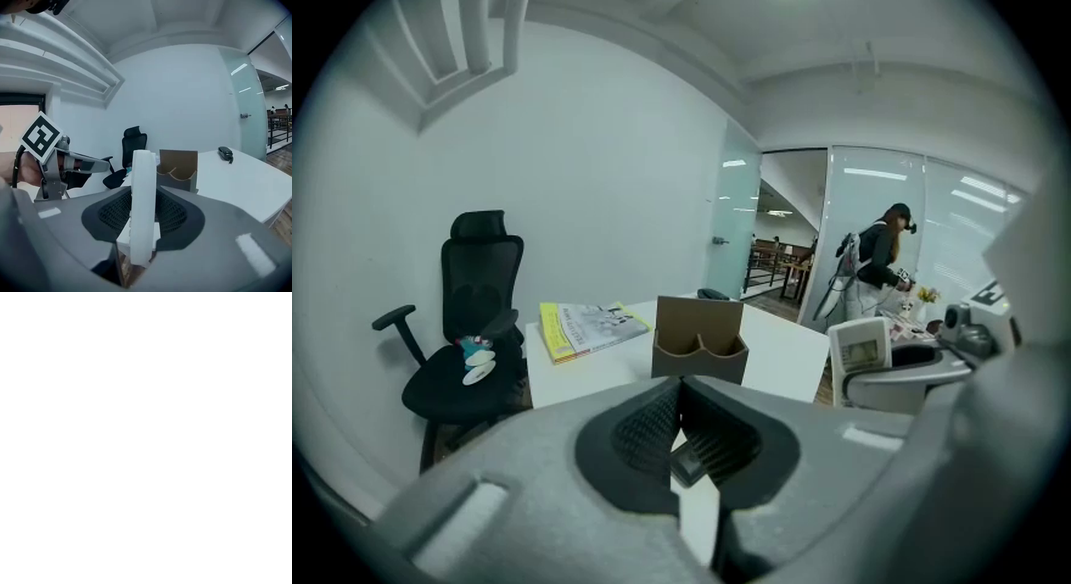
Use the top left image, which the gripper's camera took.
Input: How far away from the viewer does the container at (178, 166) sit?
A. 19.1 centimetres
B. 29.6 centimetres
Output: B. 29.6 centimetres
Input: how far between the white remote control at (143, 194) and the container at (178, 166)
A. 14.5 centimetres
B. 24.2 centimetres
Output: B. 24.2 centimetres
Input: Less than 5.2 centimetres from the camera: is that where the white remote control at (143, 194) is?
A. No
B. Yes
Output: A. No
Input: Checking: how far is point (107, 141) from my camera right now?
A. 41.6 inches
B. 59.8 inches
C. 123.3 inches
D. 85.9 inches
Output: B. 59.8 inches
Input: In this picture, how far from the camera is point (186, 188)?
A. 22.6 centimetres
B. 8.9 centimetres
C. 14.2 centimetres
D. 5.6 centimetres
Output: A. 22.6 centimetres
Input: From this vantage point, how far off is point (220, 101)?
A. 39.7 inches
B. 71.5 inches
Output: A. 39.7 inches
